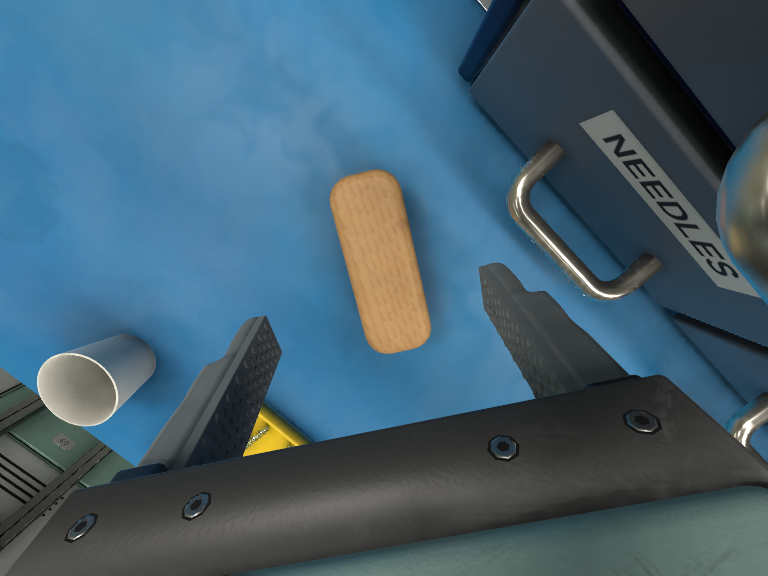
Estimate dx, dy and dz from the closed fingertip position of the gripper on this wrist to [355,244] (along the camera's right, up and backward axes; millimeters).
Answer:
(-11, 31, -27)

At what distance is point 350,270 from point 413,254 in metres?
0.03

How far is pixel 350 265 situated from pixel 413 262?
0.104 feet

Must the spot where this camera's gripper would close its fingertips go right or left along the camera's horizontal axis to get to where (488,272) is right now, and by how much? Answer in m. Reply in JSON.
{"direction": "right", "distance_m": 0.043}

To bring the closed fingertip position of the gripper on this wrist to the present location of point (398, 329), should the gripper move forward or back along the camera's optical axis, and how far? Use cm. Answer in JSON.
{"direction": "forward", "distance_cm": 3.7}

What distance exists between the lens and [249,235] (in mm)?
213

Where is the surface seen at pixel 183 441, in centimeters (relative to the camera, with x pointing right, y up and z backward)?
(-5.1, -3.9, -9.2)

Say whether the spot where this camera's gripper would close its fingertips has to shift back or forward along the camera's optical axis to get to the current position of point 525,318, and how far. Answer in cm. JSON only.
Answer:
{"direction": "back", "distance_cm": 4.6}

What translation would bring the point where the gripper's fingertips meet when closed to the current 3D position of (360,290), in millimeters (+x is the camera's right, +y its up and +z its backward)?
(-8, 9, -32)

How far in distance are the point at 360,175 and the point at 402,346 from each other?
0.09m

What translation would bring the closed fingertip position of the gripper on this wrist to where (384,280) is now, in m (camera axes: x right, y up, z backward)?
(0.004, 0.014, -0.031)

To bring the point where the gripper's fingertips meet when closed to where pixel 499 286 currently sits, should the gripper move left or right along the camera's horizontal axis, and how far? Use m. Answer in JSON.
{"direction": "right", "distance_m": 0.044}

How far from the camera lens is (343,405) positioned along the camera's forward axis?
9.40 inches

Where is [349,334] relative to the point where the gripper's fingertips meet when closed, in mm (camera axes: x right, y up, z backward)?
(-18, -19, -74)

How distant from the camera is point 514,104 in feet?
0.51

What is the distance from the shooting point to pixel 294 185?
0.21 m

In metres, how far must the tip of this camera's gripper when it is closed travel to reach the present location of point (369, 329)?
0.04

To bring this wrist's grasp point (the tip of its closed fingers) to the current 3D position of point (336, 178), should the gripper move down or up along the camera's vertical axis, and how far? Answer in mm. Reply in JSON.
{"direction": "up", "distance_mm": 72}

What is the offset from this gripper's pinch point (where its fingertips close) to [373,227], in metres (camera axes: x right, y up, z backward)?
(-0.002, 0.040, -0.024)

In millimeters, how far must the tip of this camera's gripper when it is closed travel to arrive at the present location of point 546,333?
73
